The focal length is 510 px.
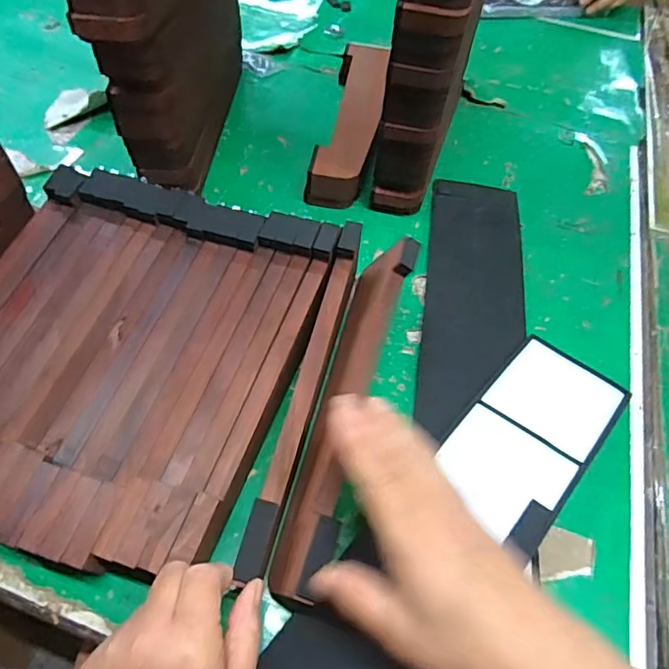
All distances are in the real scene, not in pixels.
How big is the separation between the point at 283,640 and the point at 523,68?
841 mm

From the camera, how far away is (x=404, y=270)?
1.466ft

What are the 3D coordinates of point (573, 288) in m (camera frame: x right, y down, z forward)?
(0.250, -0.048, 0.543)

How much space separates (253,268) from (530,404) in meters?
0.27

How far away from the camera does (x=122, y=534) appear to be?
12.75 inches

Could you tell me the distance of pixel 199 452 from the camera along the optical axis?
363 millimetres

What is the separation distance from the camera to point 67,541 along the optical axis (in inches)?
12.52

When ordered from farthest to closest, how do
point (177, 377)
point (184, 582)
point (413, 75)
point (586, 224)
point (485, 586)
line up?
point (586, 224)
point (413, 75)
point (177, 377)
point (184, 582)
point (485, 586)

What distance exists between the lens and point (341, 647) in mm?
336

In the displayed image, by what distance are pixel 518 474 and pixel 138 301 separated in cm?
33.4

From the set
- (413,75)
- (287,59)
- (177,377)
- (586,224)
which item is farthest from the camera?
(287,59)

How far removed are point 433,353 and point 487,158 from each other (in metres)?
0.33

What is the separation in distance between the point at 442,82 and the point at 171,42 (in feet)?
0.79

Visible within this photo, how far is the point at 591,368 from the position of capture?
1.577 ft

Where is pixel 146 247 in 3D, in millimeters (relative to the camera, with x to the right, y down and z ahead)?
(-165, -76, 448)

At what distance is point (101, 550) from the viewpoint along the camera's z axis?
31.8cm

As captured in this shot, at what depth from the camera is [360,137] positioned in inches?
23.56

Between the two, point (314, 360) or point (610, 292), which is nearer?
point (314, 360)

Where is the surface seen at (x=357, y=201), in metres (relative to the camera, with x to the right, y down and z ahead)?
(0.026, -0.154, 0.595)

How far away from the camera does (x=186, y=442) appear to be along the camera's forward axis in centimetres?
36.6

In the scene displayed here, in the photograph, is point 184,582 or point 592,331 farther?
point 592,331

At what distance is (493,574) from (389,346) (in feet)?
0.83

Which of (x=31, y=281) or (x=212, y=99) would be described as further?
(x=212, y=99)
